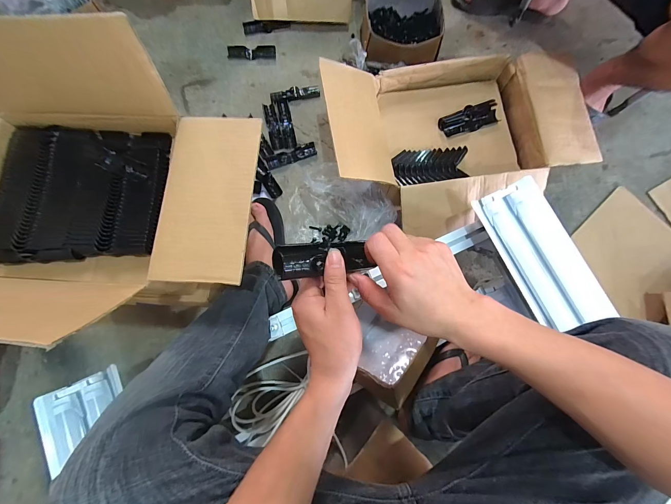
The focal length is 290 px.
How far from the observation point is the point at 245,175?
43.0cm

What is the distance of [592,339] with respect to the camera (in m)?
0.314

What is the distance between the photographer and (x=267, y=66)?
805 millimetres

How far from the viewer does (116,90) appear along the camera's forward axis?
453 millimetres

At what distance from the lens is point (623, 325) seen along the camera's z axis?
1.018 feet

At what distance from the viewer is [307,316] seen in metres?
0.288

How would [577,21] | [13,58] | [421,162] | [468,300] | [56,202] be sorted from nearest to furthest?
[468,300] → [13,58] → [56,202] → [421,162] → [577,21]

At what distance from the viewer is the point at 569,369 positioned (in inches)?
9.63

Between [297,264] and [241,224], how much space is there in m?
0.174

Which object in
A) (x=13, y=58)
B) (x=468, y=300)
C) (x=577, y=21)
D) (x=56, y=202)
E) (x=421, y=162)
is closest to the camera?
(x=468, y=300)

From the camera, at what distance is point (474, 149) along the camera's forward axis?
670 millimetres

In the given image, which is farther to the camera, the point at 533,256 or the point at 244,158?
the point at 533,256

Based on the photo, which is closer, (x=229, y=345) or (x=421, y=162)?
(x=229, y=345)

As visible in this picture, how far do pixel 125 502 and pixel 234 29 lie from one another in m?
1.023

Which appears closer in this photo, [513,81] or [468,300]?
[468,300]

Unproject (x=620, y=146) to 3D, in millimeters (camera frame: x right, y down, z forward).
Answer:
(764, -282, 787)

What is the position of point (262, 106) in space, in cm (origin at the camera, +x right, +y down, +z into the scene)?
(-19.2, -38.4, 77.1)

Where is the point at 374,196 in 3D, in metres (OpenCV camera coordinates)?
(0.091, -0.129, 0.679)

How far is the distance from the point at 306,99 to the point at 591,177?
77.3 centimetres

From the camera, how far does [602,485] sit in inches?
11.02

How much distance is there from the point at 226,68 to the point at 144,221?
55.8 cm

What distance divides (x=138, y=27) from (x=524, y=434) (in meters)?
1.240

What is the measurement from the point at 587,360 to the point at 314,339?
23.3 cm
